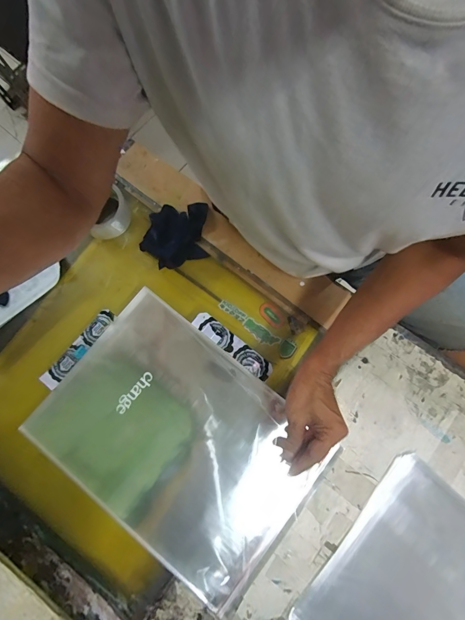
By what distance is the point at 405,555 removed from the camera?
485 mm

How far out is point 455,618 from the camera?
0.472 meters

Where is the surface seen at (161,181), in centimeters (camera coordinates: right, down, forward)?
(-13.5, -24.4, 59.0)

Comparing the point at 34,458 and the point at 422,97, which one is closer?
the point at 422,97

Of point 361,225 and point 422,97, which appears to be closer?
point 422,97

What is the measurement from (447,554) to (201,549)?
37.6 centimetres

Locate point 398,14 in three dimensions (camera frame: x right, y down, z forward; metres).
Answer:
(0.070, -0.125, 0.131)

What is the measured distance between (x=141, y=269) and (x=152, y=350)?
16.2 centimetres

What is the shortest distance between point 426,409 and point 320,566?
292 mm

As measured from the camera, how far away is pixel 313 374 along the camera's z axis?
1.321ft

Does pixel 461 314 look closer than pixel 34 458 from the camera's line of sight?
Yes

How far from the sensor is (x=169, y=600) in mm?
469

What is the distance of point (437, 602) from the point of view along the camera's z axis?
1.563 feet

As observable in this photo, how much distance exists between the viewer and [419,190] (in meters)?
0.207

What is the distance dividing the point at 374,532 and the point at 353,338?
0.324 metres

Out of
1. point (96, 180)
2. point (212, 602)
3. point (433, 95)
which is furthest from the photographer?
point (212, 602)

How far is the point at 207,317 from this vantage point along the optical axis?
542 mm

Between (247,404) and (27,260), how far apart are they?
37.9 cm

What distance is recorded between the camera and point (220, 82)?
0.206 meters

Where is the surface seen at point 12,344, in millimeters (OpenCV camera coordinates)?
(-405, 63, 576)

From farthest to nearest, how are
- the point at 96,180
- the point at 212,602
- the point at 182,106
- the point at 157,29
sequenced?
the point at 212,602 → the point at 96,180 → the point at 182,106 → the point at 157,29

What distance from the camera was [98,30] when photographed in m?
0.212

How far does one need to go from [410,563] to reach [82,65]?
2.376ft
